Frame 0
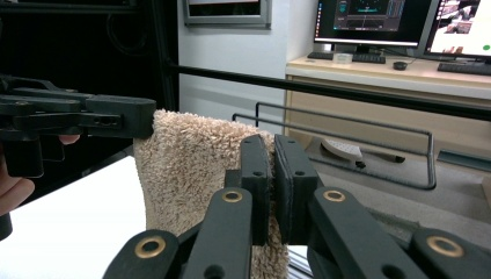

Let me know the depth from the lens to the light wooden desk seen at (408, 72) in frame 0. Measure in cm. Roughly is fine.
About 118 centimetres.

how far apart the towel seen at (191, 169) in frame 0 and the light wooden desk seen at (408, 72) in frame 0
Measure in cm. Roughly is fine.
Roughly 134 centimetres.

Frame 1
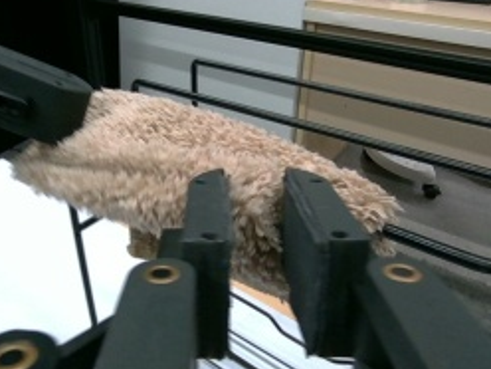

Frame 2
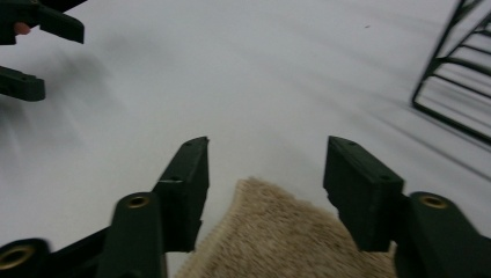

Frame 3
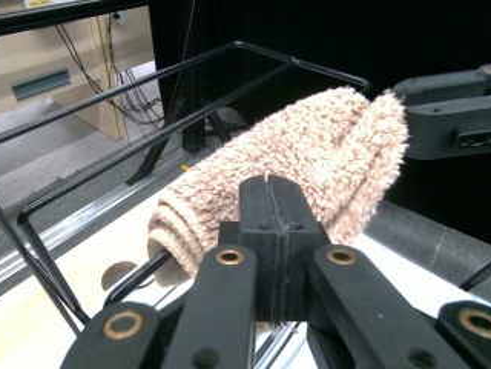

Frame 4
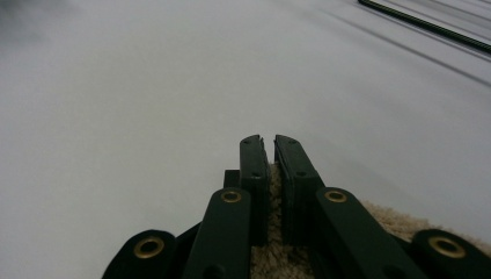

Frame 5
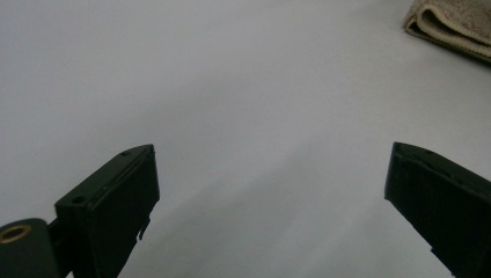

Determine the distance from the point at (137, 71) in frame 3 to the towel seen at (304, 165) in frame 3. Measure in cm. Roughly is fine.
About 165 centimetres, straight-line.

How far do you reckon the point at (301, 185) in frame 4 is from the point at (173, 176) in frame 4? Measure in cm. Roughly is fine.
It comes to 10 centimetres.

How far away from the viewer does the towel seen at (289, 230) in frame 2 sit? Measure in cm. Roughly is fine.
About 15 centimetres from the camera.

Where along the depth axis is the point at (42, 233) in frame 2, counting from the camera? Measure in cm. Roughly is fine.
It's 19 centimetres away.

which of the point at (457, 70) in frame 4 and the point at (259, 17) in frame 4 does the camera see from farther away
I think the point at (259, 17) in frame 4.

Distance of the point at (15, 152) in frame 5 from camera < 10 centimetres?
No.

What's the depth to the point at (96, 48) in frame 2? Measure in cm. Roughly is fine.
Roughly 32 centimetres.

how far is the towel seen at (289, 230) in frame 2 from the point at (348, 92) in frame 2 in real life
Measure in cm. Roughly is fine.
Close to 13 centimetres.

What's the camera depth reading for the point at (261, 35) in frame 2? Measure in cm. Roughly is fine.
It's about 27 centimetres away.

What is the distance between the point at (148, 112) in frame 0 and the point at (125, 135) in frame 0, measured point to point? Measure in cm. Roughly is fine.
Around 2 centimetres.

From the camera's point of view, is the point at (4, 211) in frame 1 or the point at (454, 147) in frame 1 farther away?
My answer is the point at (454, 147) in frame 1.

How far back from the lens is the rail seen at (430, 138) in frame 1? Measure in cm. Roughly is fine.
Close to 135 centimetres.

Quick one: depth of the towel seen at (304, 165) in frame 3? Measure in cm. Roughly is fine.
I'd estimate 14 centimetres.

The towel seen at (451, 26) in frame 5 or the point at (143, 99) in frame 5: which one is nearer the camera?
Pretty sure it's the point at (143, 99) in frame 5.

